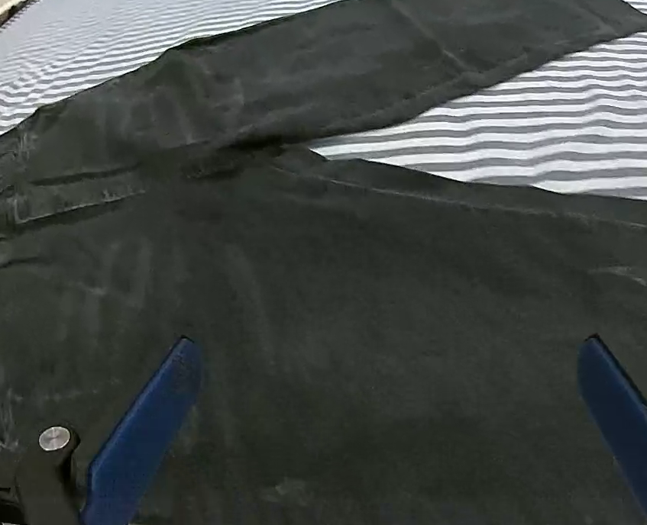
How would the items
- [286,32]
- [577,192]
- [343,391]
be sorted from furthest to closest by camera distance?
[286,32] → [577,192] → [343,391]

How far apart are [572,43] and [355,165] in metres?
0.28

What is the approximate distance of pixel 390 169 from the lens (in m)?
0.33

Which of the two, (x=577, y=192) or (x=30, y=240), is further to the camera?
(x=30, y=240)

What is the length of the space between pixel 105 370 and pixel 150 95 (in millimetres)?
297

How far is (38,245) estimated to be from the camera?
13.79 inches

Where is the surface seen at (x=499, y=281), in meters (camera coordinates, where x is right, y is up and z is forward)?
(0.100, -0.013, 0.257)

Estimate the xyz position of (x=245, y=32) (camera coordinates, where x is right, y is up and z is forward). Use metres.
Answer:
(-0.099, 0.267, 0.504)

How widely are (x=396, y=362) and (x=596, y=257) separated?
0.453 feet

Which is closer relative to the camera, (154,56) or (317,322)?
(317,322)

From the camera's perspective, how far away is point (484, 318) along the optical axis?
245 millimetres

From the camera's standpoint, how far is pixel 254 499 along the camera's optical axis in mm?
215

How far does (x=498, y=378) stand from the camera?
22.4 centimetres

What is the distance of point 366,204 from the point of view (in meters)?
0.31

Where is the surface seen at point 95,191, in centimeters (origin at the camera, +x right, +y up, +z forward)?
(-20.1, 5.5, 37.6)

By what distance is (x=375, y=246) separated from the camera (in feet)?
0.95

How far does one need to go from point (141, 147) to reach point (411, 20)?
0.31m

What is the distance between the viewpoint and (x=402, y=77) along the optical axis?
1.302 ft

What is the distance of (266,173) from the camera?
34.9 cm

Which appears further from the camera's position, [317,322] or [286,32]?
[286,32]

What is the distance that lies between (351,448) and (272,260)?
5.07 inches

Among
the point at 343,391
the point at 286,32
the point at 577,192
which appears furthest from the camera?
the point at 286,32

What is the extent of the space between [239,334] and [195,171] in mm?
156
